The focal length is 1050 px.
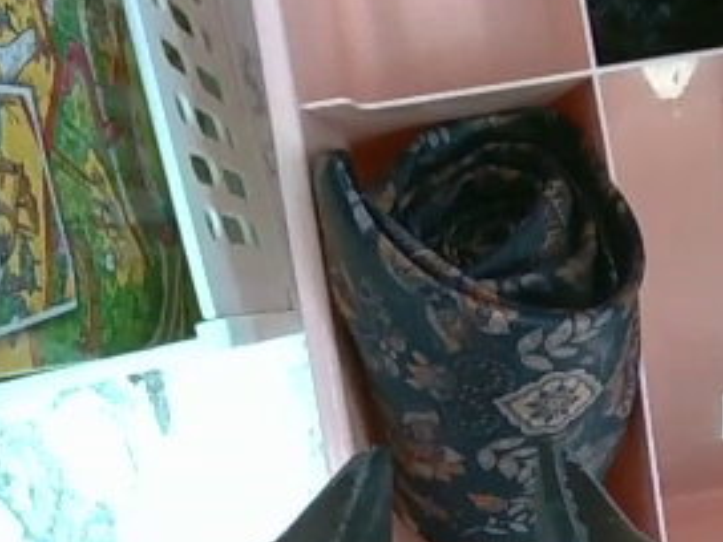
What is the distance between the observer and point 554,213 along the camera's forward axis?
7.97 inches

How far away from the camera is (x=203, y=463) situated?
291 mm

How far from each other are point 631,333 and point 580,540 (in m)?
0.086

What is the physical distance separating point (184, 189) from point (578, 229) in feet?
0.247

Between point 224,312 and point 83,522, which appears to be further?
point 83,522

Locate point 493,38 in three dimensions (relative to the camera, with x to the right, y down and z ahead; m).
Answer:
(0.035, -0.061, 0.278)

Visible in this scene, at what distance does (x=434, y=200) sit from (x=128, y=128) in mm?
68

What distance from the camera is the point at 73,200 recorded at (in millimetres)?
196

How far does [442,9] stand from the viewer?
28.0 centimetres

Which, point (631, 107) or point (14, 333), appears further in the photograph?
point (631, 107)

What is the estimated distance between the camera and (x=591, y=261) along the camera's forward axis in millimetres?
197

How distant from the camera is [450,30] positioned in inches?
10.99

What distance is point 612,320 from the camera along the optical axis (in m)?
0.176

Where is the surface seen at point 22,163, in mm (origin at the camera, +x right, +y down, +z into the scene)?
(-55, -17, 179)

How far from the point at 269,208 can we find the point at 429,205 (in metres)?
0.084

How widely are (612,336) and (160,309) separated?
0.331 feet

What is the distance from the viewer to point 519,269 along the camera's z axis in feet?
0.636

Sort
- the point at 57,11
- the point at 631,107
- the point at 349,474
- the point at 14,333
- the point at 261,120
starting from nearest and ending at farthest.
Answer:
the point at 349,474 < the point at 14,333 < the point at 57,11 < the point at 631,107 < the point at 261,120

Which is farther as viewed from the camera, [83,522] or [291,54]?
[83,522]

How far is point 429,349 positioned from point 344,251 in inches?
0.93

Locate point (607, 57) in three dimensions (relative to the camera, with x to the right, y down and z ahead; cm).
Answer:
(5.9, -5.1, 24.9)

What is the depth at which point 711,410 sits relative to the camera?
10.69 inches

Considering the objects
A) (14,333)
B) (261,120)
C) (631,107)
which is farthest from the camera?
(261,120)
